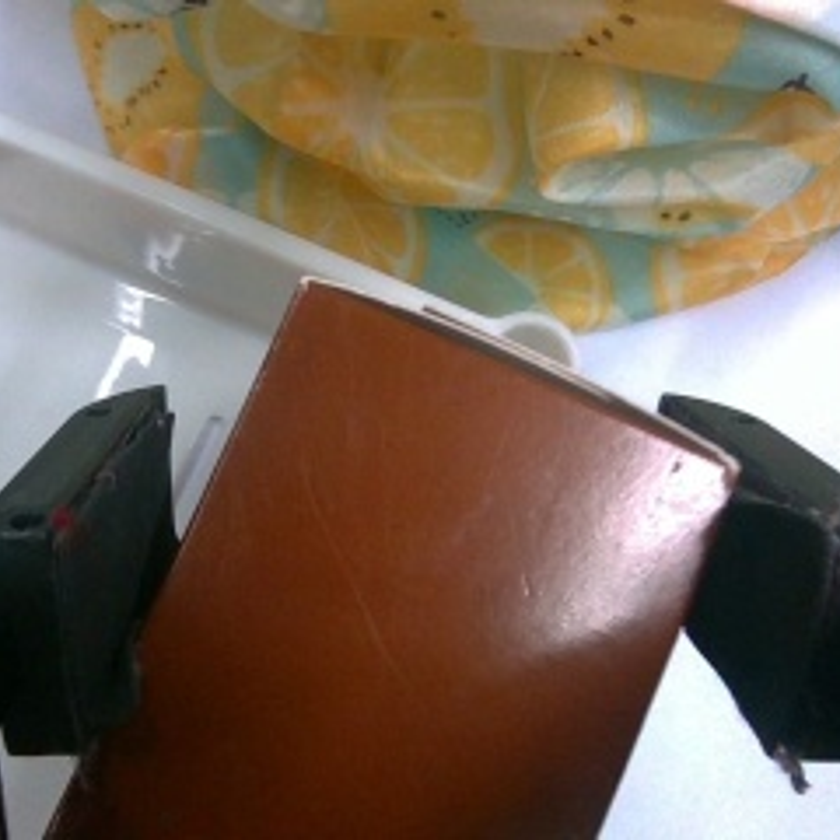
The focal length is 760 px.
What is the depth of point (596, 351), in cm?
16.5
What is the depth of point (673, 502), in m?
0.07
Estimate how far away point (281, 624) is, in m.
0.07
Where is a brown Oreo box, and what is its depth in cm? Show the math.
Location: (418, 617)
Opposite edges: (182, 551), (634, 731)
Span in pixels = √((634 − 182)² + (731 − 551)²) = 487 px
Physical span ≈ 4.7 cm
Distance from the camera = focal length × physical span / span in pixels = 760 × 4.7 / 487 = 7.3 cm
